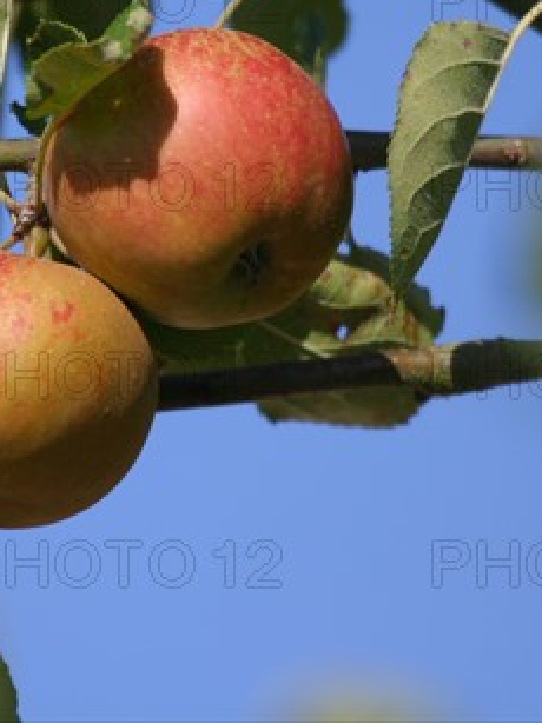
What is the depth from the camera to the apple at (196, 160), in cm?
176.7
